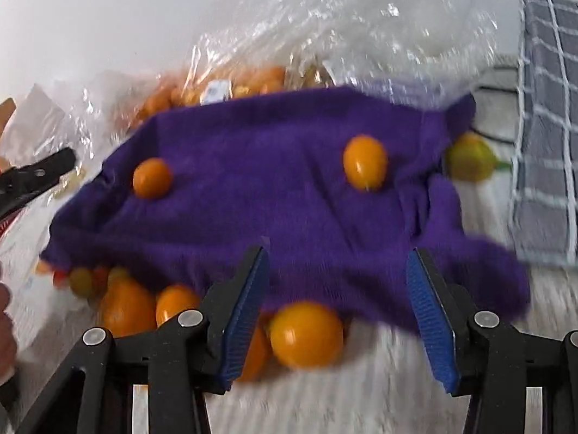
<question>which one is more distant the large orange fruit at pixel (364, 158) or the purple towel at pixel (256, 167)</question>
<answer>the purple towel</answer>
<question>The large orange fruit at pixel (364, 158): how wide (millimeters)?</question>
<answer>about 32 mm</answer>
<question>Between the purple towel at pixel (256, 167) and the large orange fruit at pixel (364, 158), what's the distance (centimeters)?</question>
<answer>about 11 cm</answer>
